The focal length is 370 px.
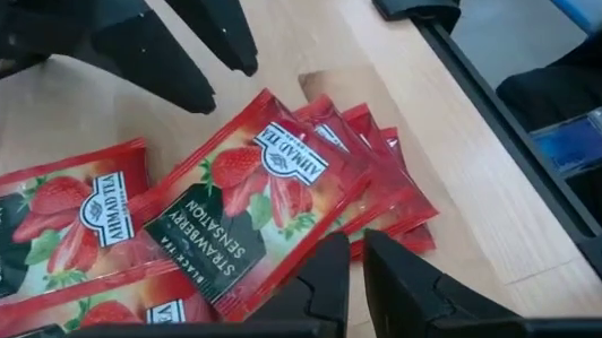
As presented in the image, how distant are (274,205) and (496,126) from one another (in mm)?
135

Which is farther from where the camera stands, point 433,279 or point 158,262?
point 158,262

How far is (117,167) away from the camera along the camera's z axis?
16.2 centimetres

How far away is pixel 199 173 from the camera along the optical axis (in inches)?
5.96

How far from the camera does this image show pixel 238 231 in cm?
13.8

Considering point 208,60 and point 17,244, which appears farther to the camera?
point 208,60

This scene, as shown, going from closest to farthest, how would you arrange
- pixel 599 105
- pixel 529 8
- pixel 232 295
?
1. pixel 232 295
2. pixel 599 105
3. pixel 529 8

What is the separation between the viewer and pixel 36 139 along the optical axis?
173 millimetres

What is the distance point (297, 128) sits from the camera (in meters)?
0.156

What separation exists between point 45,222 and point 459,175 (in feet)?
0.591

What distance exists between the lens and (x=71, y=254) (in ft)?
0.450

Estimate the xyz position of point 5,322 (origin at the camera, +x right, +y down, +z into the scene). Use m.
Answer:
(-0.097, 0.051, 0.123)

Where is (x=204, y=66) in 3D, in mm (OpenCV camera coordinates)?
(-53, -57, 207)

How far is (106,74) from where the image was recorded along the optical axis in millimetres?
198

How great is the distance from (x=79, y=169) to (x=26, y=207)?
0.94 inches

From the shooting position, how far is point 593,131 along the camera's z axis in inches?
18.19

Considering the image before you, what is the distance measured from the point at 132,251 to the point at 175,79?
6.6cm

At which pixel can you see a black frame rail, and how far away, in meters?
(497,117), 0.202 meters
